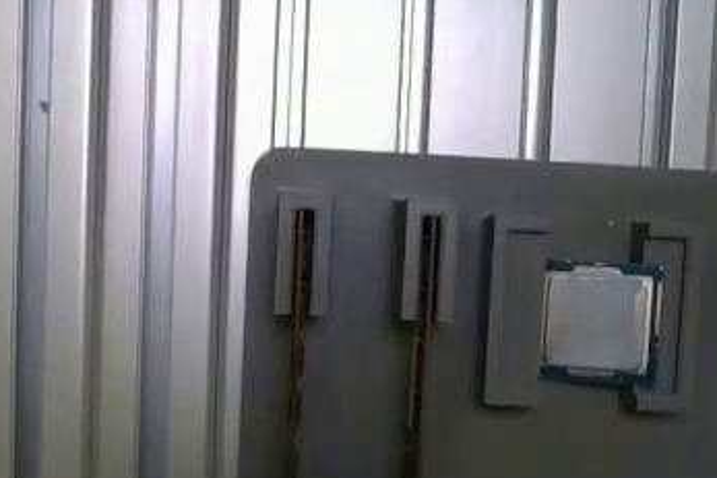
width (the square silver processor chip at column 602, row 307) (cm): 3
